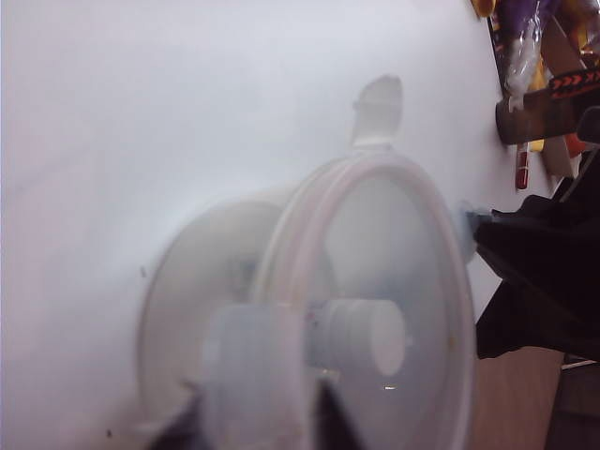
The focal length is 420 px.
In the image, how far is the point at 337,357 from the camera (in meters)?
0.188

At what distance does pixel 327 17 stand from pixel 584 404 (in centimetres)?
470.4

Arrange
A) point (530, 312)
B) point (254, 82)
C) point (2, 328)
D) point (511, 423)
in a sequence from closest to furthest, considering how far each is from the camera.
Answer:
point (2, 328), point (254, 82), point (530, 312), point (511, 423)

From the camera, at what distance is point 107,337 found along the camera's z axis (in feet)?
0.525

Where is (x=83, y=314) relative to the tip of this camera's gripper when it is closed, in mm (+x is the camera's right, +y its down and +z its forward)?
(-72, -6, 60)

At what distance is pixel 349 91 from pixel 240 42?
4.21 inches

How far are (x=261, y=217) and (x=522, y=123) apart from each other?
1.739 feet

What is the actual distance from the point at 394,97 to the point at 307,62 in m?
0.121

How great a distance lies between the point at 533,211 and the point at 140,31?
244 mm

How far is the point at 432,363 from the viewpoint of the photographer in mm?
235

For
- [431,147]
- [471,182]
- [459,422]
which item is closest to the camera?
[459,422]

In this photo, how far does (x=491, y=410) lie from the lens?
2.783 metres

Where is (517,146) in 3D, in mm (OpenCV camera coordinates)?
(351, -134, 719)

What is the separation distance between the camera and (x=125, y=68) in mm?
176

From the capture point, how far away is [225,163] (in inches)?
8.40

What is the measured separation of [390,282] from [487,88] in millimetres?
471

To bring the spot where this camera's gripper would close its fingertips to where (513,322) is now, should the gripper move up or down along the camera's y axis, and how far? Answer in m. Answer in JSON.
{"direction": "down", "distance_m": 0.255}

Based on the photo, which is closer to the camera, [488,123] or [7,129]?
[7,129]

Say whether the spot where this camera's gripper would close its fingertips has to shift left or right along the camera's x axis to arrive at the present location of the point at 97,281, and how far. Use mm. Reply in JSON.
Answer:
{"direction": "left", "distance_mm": 69}

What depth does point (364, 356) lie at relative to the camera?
18.0 centimetres

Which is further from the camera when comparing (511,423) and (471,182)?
(511,423)

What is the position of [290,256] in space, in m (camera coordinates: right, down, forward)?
(-0.005, 0.009, 0.123)

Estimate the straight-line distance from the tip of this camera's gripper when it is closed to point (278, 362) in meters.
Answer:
0.018

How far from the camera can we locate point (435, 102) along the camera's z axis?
450 millimetres

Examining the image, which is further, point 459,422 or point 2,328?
point 459,422

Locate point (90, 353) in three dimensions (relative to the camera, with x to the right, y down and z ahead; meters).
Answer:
(-0.079, 0.046, 0.155)

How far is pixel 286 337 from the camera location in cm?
11.6
